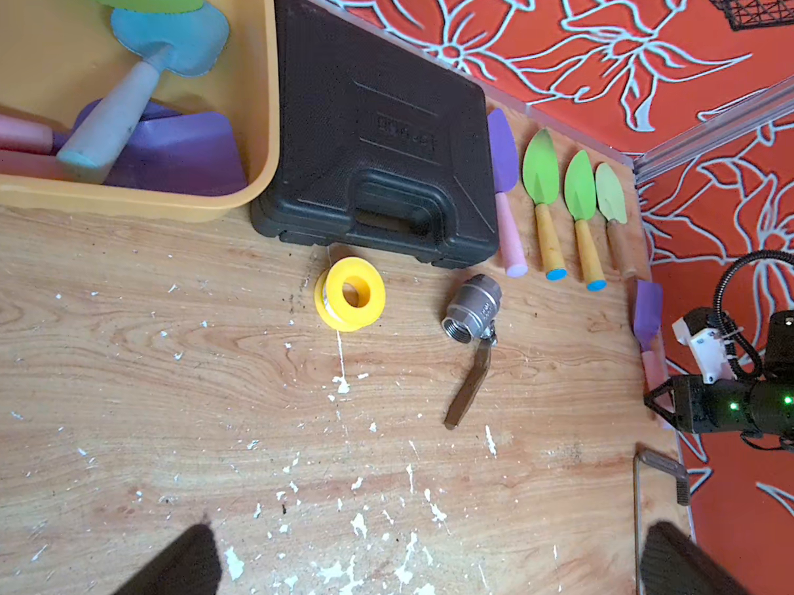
Trimming one side off the image so that the pale pink handle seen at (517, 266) stays in, which side goes, the left or right?
Answer: Left
If this photo were printed on thin paper and viewed through the back against a light, would the pale pink handle appear to the right or left of the yellow tape roll?
Answer: Left
